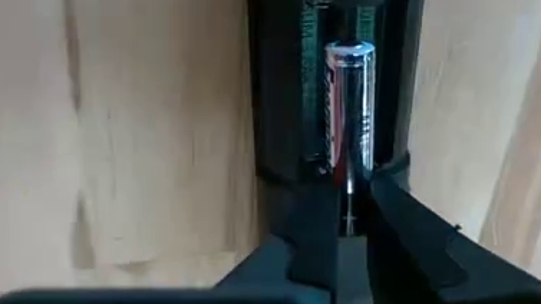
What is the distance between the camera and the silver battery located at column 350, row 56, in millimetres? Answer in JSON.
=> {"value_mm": 95}
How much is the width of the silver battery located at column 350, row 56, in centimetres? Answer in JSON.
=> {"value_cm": 1.0}
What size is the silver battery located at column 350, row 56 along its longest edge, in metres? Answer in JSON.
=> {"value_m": 0.039}
